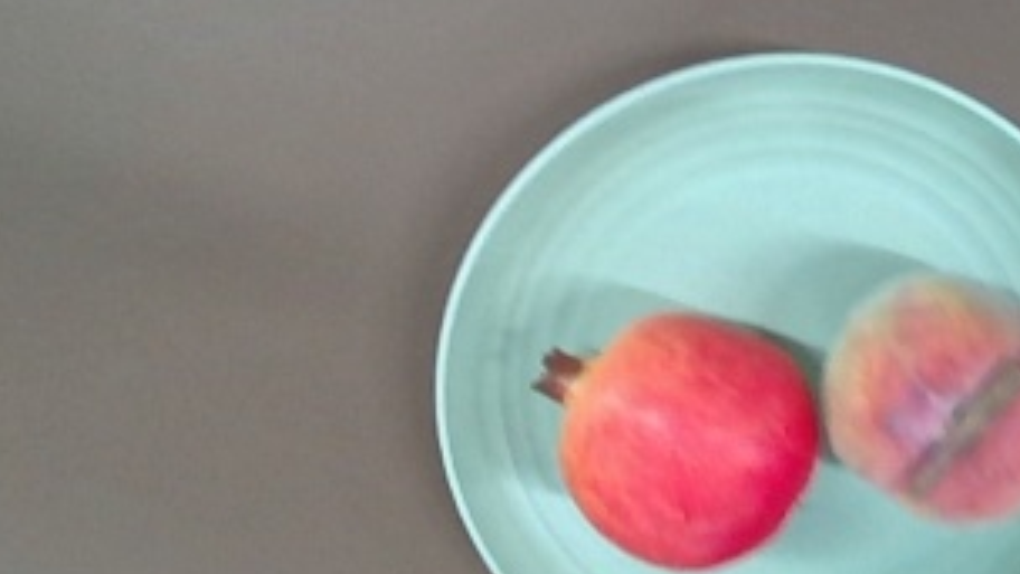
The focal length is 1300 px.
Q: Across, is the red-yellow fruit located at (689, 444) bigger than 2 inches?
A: Yes.
